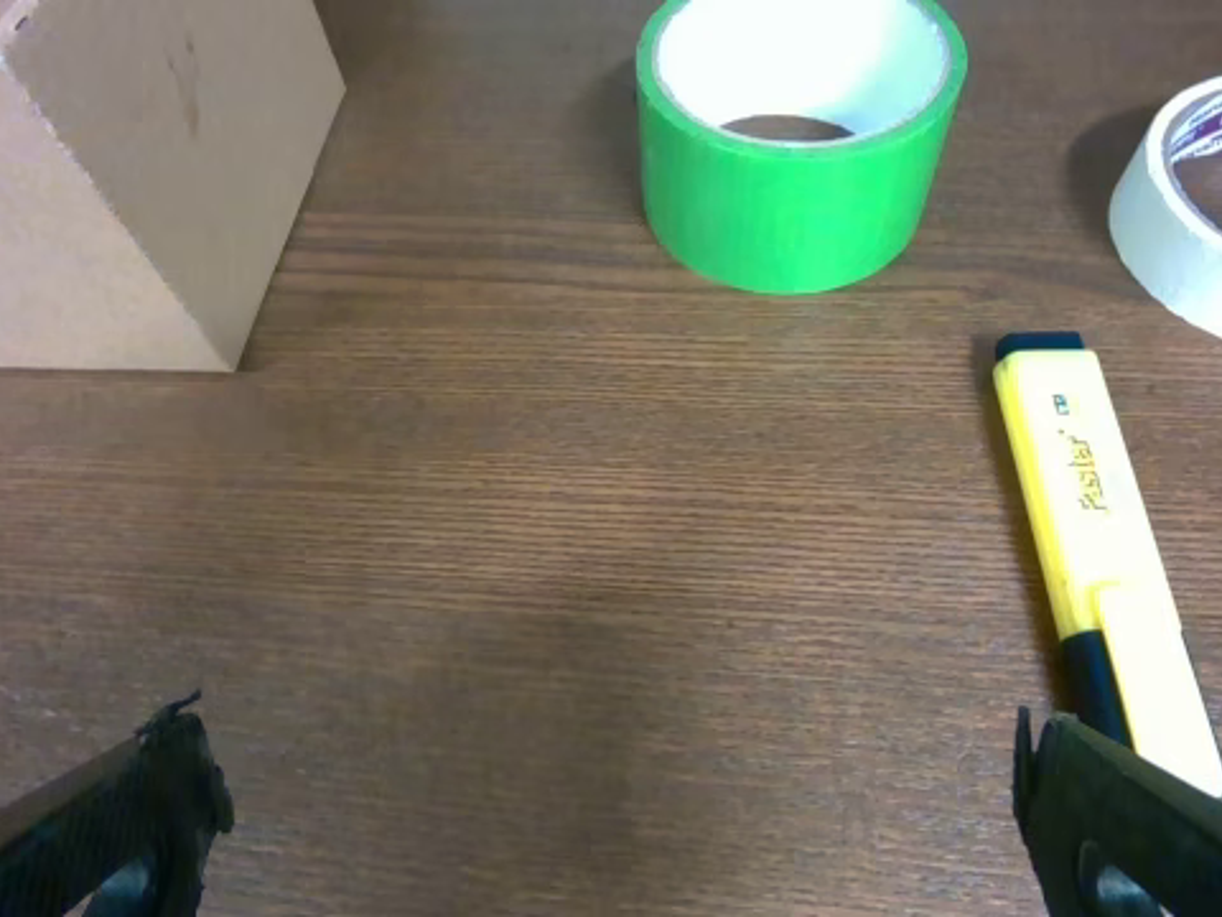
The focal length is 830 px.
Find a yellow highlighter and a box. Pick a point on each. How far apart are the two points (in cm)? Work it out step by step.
Yellow highlighter: pixel (1131, 678), depth: about 16.9 cm
Box: pixel (67, 141), depth: about 17.3 cm
Offset in the image plane: about 24.9 cm
Depth offset = 17.3 - 16.9 = 0.4 cm
Straight-line distance = sqrt(offset in the image plane^2 + depth offset^2) = sqrt(24.9^2 + 0.4^2) = 24.9 cm
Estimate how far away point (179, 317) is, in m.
0.22
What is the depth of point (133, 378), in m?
0.25
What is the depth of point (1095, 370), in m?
0.21
